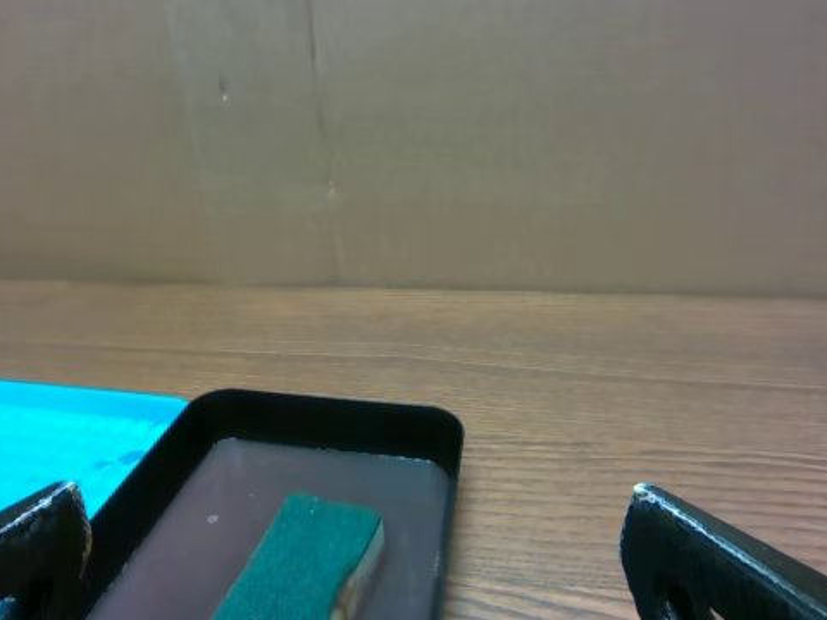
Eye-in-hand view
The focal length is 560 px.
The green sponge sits 192 millimetres from the gripper's fingertips.
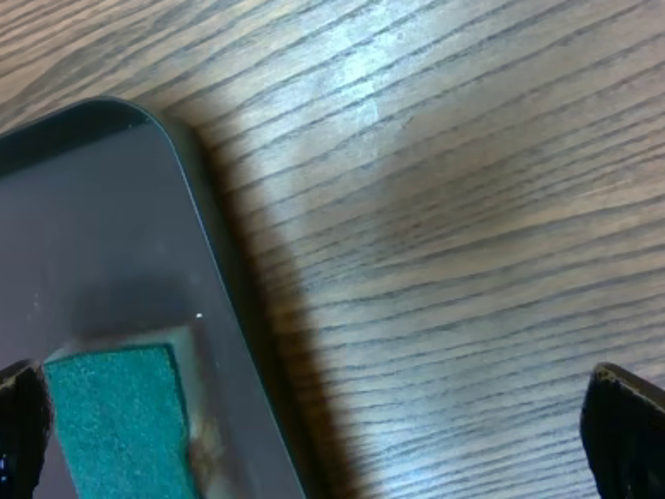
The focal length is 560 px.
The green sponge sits 139 millimetres from the gripper's fingertips.
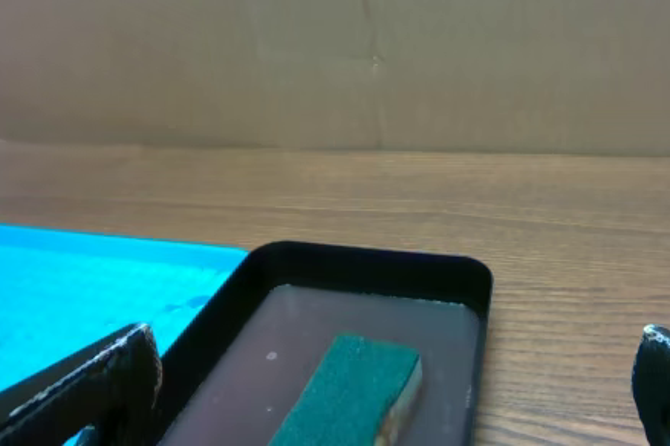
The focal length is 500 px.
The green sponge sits 190 millimetres from the gripper's fingertips.
